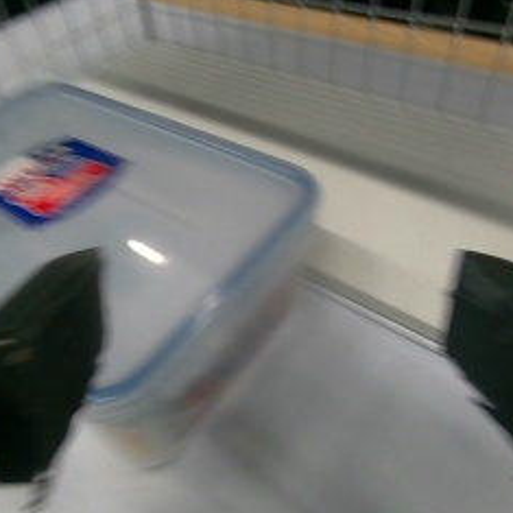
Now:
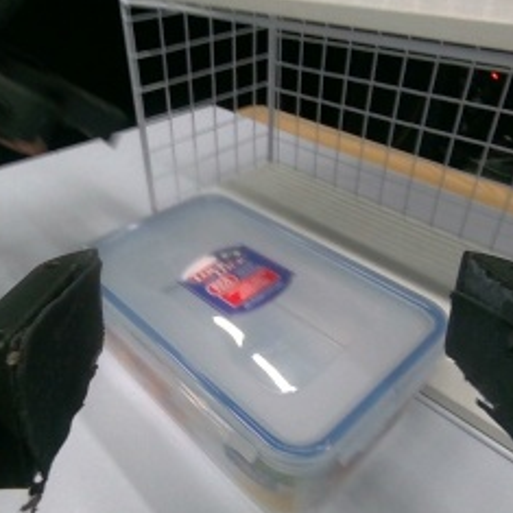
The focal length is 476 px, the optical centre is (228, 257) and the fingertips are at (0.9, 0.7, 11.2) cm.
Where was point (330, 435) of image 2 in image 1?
[147, 363]
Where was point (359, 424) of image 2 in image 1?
[186, 346]
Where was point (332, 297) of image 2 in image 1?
[176, 183]
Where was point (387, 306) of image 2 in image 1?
[245, 182]
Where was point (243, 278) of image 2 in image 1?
[60, 177]
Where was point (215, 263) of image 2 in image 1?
[25, 164]
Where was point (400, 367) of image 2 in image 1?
[254, 258]
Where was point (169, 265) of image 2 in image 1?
out of view
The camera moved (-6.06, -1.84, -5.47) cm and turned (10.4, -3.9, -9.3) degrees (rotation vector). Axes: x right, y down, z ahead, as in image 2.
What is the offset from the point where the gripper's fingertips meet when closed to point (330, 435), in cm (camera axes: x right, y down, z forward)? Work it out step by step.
In image 1: (147, 363)
Lens distortion: small
With the camera's turn undone = (147, 363) rotated by (-10.4, 3.9, 9.3) degrees = (152, 444)
Parallax in x = 152 - 330 = -178 px
Pixels from centre = 152 - 228 = -76 px
Depth = (focal length * move right - pixels from centre * move ahead) / parallax = (476 * (-6.06) - (-76) * (-5.47)) / (-178) = (-2884.56 - 415.72) / (-178) = -3300.28 / (-178) = 18.5 cm
Right of the camera = (x - centre x) * depth / focal length = (330 - 228) * 18.5 / 476 = 4.0 cm
Down from the camera = (y - centre y) * depth / focal length = (435 - 257) * 18.5 / 476 = 6.9 cm
Offset = (right, down, depth) - fingertips = (4.0, 6.9, 18.5) - (0.9, 0.7, 11.2) = (3.1, 6.2, 7.3) cm
Would the fingertips close on that exact spot? no
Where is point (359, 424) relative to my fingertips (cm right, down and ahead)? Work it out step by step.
In image 1: (186, 346)
Lens distortion: small
With the camera's turn undone = (186, 346) rotated by (-10.4, 3.9, 9.3) degrees = (195, 433)
Parallax in x = 195 - 359 = -164 px
Pixels from centre = 195 - 228 = -33 px
Depth = (focal length * move right - pixels from centre * move ahead) / parallax = (476 * (-6.06) - (-33) * (-5.47)) / (-164) = (-2884.56 - 180.51) / (-164) = -3065.07 / (-164) = 18.7 cm
Right of the camera = (x - centre x) * depth / focal length = (359 - 228) * 18.7 / 476 = 5.1 cm
Down from the camera = (y - centre y) * depth / focal length = (424 - 257) * 18.7 / 476 = 6.6 cm
Offset = (right, down, depth) - fingertips = (5.1, 6.6, 18.7) - (0.9, 0.7, 11.2) = (4.2, 5.9, 7.5) cm
Would the fingertips close on that exact spot? no
